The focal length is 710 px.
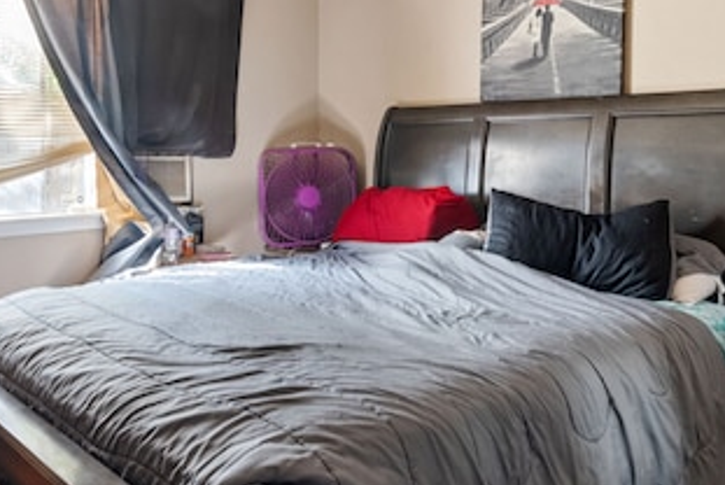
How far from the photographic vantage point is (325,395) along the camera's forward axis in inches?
57.5

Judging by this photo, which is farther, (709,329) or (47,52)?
(47,52)

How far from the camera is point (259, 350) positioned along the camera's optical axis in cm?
173

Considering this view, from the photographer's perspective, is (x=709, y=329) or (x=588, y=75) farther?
(x=588, y=75)

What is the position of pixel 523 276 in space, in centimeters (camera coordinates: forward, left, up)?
(259, -52, -11)

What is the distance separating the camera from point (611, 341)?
201 centimetres

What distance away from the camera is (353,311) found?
221 centimetres

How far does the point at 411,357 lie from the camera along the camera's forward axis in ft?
5.72

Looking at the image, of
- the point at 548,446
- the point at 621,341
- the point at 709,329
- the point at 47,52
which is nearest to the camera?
the point at 548,446

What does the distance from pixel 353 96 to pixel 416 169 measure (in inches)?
27.5

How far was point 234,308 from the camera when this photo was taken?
2.12 meters

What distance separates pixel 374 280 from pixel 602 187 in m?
1.05

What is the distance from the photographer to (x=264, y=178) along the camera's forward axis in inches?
145

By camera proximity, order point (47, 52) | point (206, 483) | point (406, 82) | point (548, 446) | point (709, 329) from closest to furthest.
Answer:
point (206, 483) → point (548, 446) → point (709, 329) → point (47, 52) → point (406, 82)

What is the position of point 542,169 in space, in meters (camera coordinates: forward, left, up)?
(3.18, -0.73, 0.32)

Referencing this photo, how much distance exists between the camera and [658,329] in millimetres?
2210

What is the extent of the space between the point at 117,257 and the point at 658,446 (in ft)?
7.39

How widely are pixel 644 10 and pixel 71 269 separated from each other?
267 centimetres

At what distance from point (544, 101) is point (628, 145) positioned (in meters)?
0.42

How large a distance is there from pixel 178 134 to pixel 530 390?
2337 mm

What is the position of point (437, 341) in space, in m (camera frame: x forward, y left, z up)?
(1.92, -0.17, -0.25)

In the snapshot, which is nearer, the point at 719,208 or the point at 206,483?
the point at 206,483

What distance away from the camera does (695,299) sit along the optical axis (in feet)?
8.38
